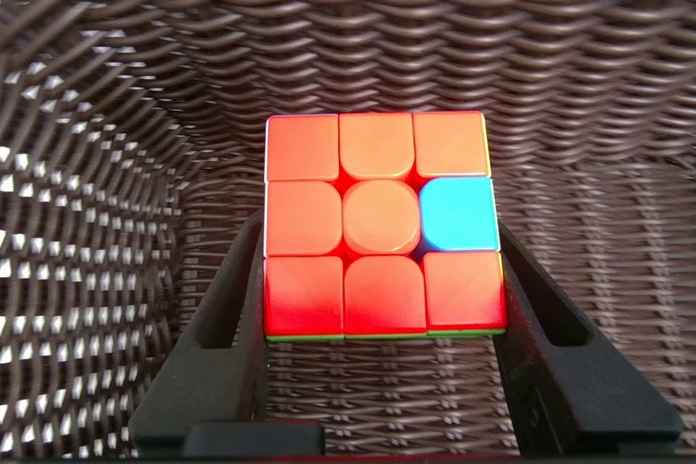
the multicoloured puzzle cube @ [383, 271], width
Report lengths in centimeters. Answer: 5.9cm
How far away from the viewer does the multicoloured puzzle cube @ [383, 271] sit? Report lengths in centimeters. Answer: 10.2cm
